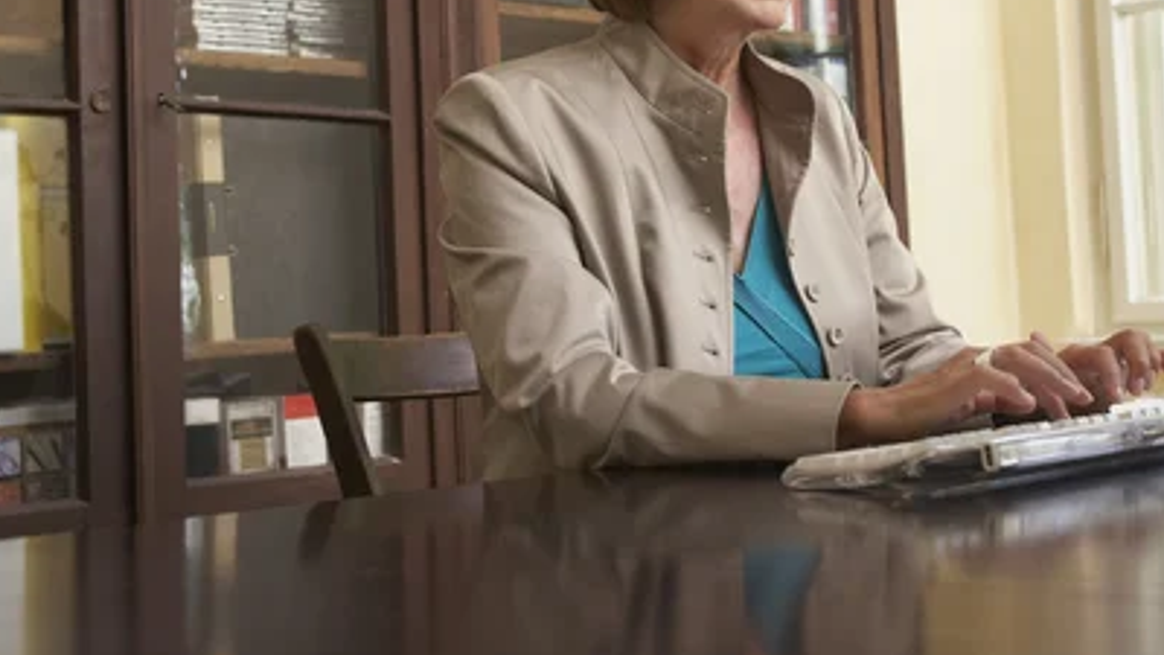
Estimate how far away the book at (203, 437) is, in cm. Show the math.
Edges: (201, 397), (205, 477)
Physical size ≈ 10.0 cm
Size in the image = √((205 - 201)² + (477 - 397)²) = 80 px
Focal length ≈ 1770 px
Distance from the camera = focal length · physical size / size in the image = 1770 · 10.0 / 80 = 221.2 cm
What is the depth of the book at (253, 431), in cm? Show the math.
Edges: (251, 399), (251, 473)
Physical size ≈ 9.6 cm
Size in the image = 473 - 399 = 74 px
Distance from the camera = focal length · physical size / size in the image = 1770 · 9.6 / 74 = 229.6 cm
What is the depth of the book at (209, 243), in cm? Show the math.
Edges: (203, 114), (210, 343)
Physical size ≈ 29.2 cm
Size in the image = √((210 - 203)² + (343 - 114)²) = 229 px
Distance from the camera = focal length · physical size / size in the image = 1770 · 29.2 / 229 = 225.7 cm
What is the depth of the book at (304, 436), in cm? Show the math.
Edges: (299, 395), (306, 467)
Physical size ≈ 9.8 cm
Size in the image = √((306 - 299)² + (467 - 395)²) = 72 px
Distance from the camera = focal length · physical size / size in the image = 1770 · 9.8 / 72 = 240.9 cm
